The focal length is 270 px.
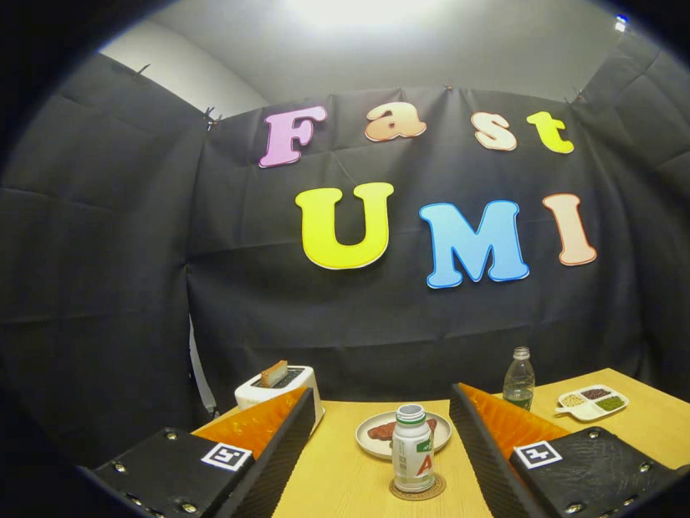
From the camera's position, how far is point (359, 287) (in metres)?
0.790

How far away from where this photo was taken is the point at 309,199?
87.0cm

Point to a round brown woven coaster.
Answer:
[420,496]

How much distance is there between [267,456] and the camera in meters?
0.068

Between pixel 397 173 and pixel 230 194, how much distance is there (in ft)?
1.958

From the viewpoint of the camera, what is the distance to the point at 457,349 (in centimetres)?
70.7

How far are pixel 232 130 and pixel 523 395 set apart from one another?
1.427 metres

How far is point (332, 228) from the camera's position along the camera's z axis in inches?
32.98

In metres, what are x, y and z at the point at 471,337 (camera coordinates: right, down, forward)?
(0.365, 0.262, 0.709)

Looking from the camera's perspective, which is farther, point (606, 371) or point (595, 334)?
point (595, 334)

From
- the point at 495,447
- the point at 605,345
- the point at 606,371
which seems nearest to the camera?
the point at 495,447

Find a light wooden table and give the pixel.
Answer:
[347,515]

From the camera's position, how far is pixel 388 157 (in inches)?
35.16

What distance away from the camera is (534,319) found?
0.690m

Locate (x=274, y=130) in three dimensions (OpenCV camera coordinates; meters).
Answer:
(-0.311, -0.615, 1.003)

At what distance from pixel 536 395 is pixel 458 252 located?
0.526m

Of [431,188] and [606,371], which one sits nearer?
[606,371]

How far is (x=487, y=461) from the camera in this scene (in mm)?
61

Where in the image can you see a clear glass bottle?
(519, 381)

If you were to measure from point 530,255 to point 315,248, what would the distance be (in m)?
0.687
